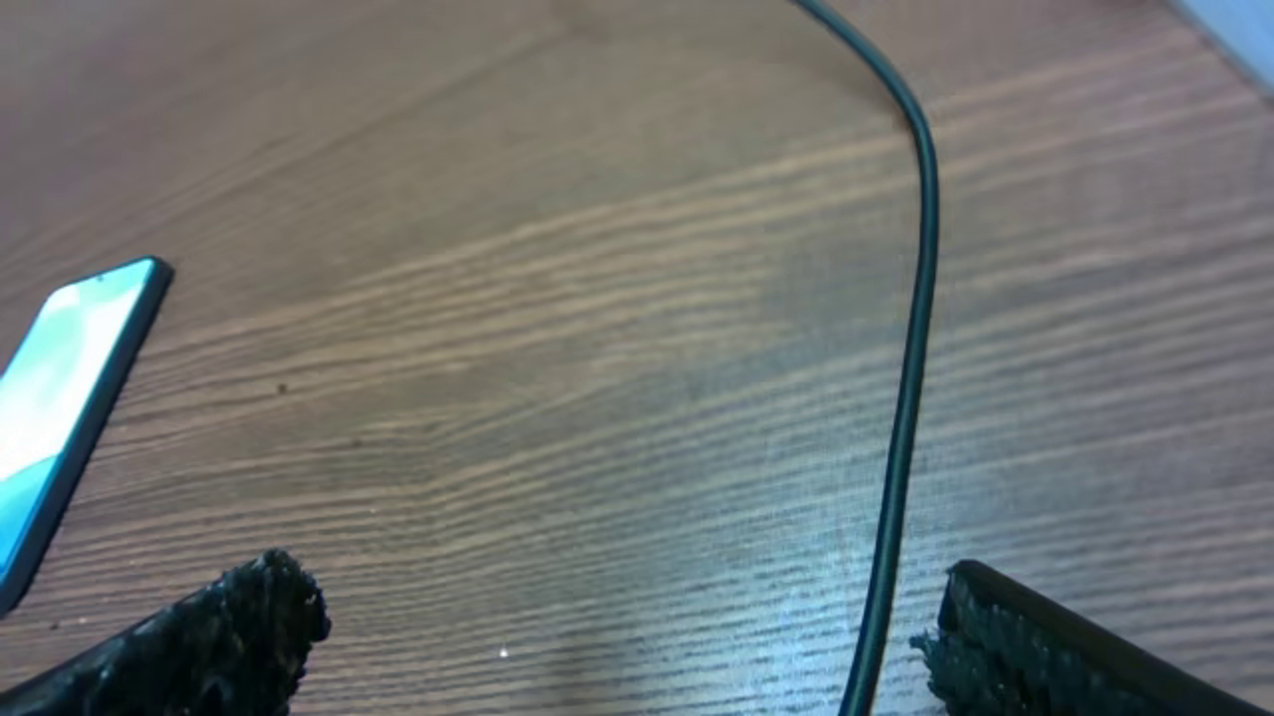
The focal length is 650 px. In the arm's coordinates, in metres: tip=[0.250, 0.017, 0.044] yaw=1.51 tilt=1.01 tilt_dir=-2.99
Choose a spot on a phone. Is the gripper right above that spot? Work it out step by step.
Phone: pixel (64, 376)
Spot straight below the gripper: (714, 642)
Gap right in the picture ≈ -0.285 m
Gap up in the picture ≈ 0.117 m
Picture right, in the arm's axes = (cos(yaw), sin(yaw)) = (cos(1.51), sin(1.51)) = (0.061, 0.998)
Picture up, in the arm's axes = (-sin(yaw), cos(yaw)) = (-0.998, 0.061)
Move = gap right * picture right + gap up * picture up = -0.285 * (0.061, 0.998) + 0.117 * (-0.998, 0.061) = (-0.134, -0.277) m
New position = tip + move = (0.250, 0.017) + (-0.134, -0.277) = (0.116, -0.260) m
Distance to move = sqrt((-0.134)^2 + (-0.277)^2) = 0.308 m
Lined up (within 0.02 m)? 0.308 >= 0.02, so no
